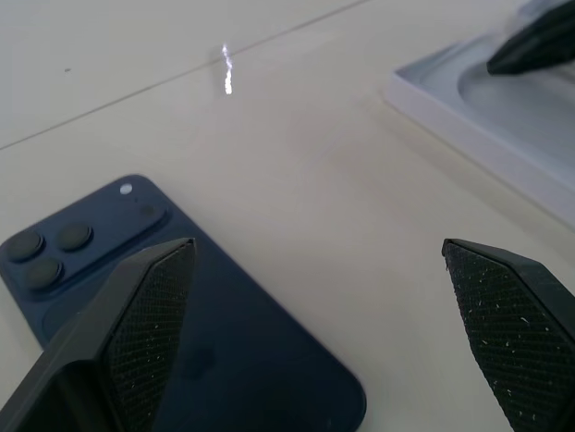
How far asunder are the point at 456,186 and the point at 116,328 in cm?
19.3

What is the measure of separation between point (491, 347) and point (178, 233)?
0.135 m

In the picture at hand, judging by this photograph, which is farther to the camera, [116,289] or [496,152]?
[496,152]

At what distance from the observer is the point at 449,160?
0.217 meters

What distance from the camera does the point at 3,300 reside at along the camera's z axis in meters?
0.166

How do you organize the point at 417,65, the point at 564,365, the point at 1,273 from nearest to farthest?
1. the point at 564,365
2. the point at 1,273
3. the point at 417,65

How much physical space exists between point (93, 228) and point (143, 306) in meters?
0.119

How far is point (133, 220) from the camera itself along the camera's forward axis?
173 mm

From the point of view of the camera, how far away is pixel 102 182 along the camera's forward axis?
0.688 ft

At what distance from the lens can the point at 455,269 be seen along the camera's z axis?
97mm

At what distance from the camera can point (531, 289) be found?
69mm

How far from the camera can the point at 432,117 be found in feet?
0.738

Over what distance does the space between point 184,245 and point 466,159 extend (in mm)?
185

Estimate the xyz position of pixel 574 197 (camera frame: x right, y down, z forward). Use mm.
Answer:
(147, -10, 185)

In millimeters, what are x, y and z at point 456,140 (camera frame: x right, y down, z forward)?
(102, -46, 219)

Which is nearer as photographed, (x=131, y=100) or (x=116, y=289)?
(x=116, y=289)

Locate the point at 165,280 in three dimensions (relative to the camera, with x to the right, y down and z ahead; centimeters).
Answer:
(-2.7, 1.5, 8.1)

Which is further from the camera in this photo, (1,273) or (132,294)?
(1,273)

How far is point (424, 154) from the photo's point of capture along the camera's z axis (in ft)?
0.722

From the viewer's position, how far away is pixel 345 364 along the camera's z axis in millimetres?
134

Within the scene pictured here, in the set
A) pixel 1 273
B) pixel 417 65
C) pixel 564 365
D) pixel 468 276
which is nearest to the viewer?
pixel 564 365

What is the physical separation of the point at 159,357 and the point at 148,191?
0.129m

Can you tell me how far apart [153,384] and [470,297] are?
7.5 centimetres
